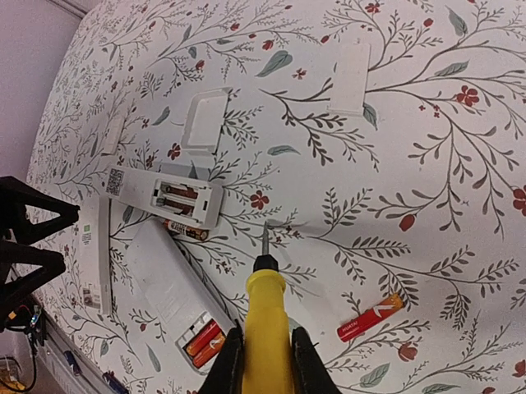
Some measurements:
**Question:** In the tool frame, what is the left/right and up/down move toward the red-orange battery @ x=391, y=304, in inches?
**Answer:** You'd move 2.8 in to the right and 1.1 in down.

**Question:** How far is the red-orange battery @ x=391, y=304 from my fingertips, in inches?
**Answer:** Estimated at 3.3 in.

